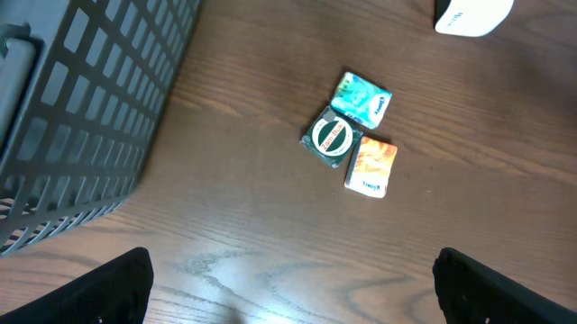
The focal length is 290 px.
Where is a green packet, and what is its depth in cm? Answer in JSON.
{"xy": [329, 139], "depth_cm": 40.1}
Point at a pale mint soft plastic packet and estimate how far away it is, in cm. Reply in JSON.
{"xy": [361, 100], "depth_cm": 40.1}
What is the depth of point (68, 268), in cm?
38.4
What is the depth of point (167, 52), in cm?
34.1
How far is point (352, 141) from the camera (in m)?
0.403
